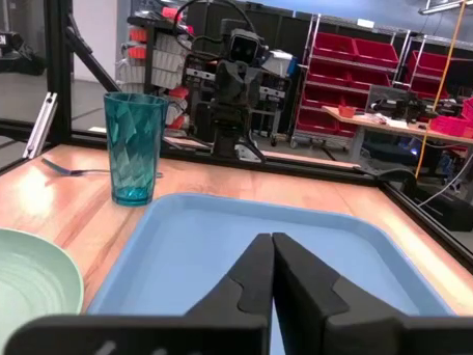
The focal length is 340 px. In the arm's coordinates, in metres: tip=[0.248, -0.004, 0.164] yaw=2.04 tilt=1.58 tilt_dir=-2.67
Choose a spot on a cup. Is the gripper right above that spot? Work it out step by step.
Cup: pixel (135, 110)
Spot straight below the gripper: below the image
Gap right in the image ≈ -0.144 m
Gap up in the image ≈ 0.353 m
Image right, in the arm's axes = (cos(yaw), sin(yaw)) = (cos(2.04), sin(2.04)) = (-0.452, 0.892)
Image up, in the arm's axes = (-sin(yaw), cos(yaw)) = (-0.892, -0.452)
Move = gap right * image right + gap up * image up = -0.144 * (-0.452, 0.892) + 0.353 * (-0.892, -0.452) = (-0.250, -0.288) m
New position = tip + move = (0.248, -0.004) + (-0.250, -0.288) = (-0.002, -0.292) m
Distance to move = sqrt((-0.250)^2 + (-0.288)^2) = 0.381 m
Lined up (within 0.02 m)? 0.381 >= 0.02, so no
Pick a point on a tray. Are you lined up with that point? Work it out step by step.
Tray: pixel (197, 228)
Spot straight below the gripper: below the image
Gap right in the image ≈ -0.042 m
Gap up in the image ≈ 0.318 m
Image right, in the arm's axes = (cos(yaw), sin(yaw)) = (cos(2.04), sin(2.04)) = (-0.452, 0.892)
Image up, in the arm's axes = (-sin(yaw), cos(yaw)) = (-0.892, -0.452)
Move = gap right * image right + gap up * image up = -0.042 * (-0.452, 0.892) + 0.318 * (-0.892, -0.452) = (-0.265, -0.181) m
New position = tip + move = (0.248, -0.004) + (-0.265, -0.181) = (-0.017, -0.185) m
Distance to move = sqrt((-0.265)^2 + (-0.181)^2) = 0.321 m
Lined up (within 0.02 m)? 0.321 >= 0.02, so no
